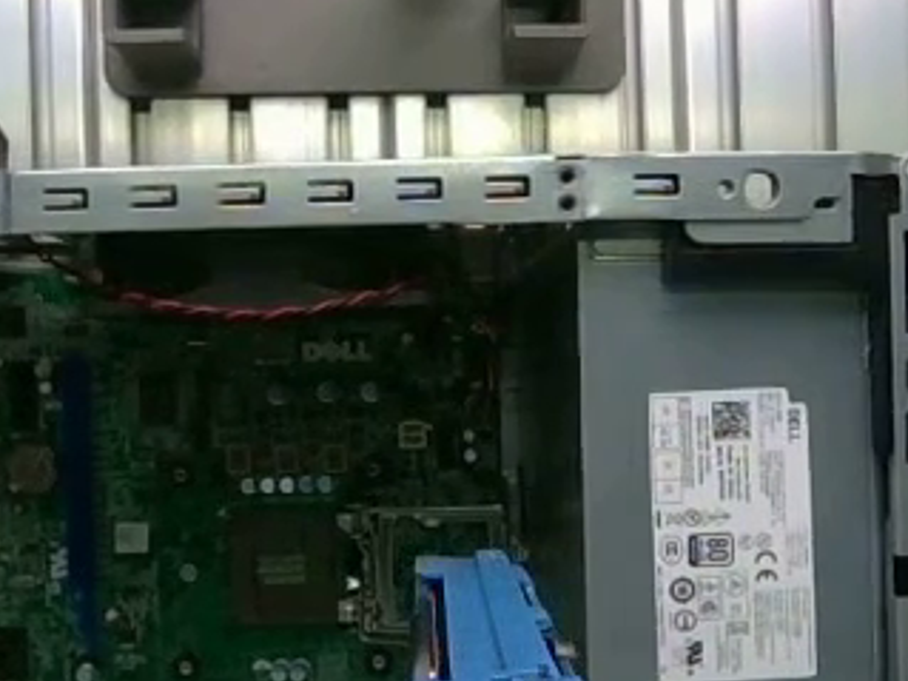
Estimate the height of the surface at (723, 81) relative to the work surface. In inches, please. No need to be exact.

approximately 0 inches

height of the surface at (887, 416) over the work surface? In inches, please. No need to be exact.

approximately 6 inches

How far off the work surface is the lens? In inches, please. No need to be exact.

approximately 18 inches

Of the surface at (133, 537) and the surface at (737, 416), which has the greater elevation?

the surface at (737, 416)

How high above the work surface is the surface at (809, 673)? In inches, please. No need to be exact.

approximately 6 inches

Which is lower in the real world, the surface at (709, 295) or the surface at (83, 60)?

the surface at (83, 60)

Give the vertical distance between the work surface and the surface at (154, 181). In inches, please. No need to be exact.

approximately 7 inches

